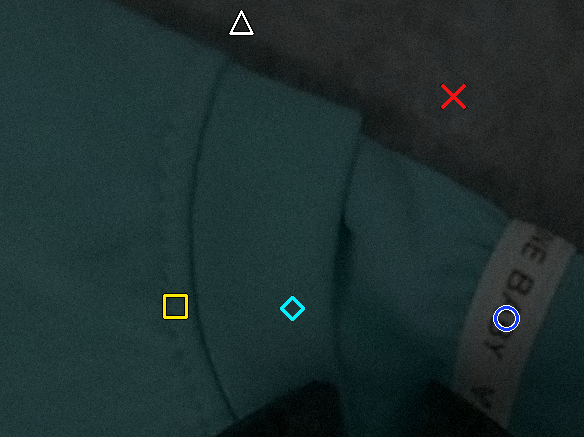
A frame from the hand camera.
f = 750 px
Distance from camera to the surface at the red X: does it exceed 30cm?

Nope.

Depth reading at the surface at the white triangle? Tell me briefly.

11.9cm, roughly.

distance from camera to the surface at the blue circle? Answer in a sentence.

The camera is 11.6cm from the surface at the blue circle.

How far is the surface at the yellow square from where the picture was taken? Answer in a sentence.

I'd estimate 12.0cm.

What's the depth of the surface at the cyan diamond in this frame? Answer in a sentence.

It's 12.0cm away.

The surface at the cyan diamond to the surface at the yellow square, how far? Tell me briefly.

Just about 1.8cm.

